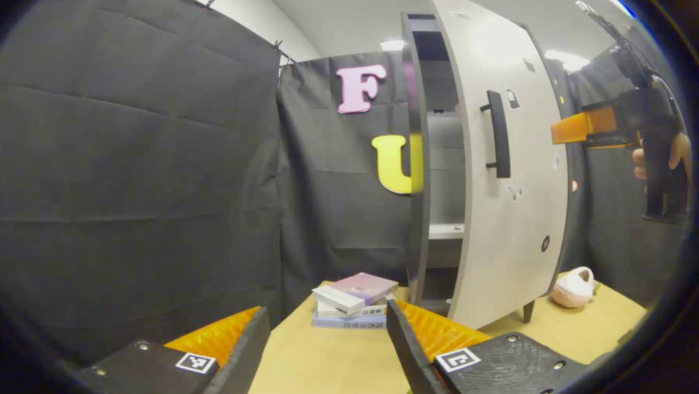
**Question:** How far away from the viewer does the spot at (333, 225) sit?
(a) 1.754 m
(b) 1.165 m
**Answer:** (b) 1.165 m

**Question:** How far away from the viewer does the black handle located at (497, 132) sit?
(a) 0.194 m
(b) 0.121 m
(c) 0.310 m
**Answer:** (c) 0.310 m

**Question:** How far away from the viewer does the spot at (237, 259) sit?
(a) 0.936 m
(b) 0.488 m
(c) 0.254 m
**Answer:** (a) 0.936 m

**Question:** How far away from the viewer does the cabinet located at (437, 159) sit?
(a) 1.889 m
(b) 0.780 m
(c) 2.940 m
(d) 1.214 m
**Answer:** (b) 0.780 m

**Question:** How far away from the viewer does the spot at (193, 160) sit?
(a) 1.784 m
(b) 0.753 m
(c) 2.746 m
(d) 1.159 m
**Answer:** (b) 0.753 m

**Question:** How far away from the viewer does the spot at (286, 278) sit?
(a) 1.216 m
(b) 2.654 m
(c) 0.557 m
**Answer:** (a) 1.216 m

